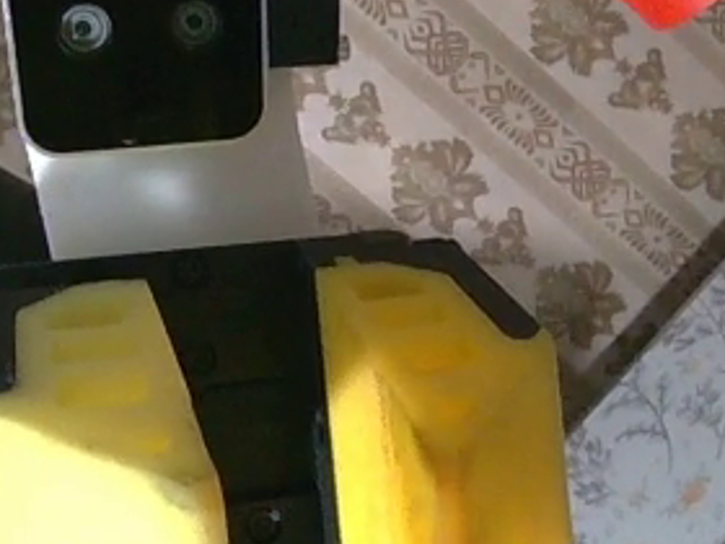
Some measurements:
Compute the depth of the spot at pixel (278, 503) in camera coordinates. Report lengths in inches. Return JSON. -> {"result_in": 7.0}
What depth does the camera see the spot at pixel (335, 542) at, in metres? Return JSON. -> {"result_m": 0.173}
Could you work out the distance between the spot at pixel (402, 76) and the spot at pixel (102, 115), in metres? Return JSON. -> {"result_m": 0.512}
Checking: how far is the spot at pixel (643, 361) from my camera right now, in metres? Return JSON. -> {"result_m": 0.653}
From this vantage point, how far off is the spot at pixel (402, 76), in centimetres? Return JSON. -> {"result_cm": 67.1}
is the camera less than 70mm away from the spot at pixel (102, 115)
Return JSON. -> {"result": false}
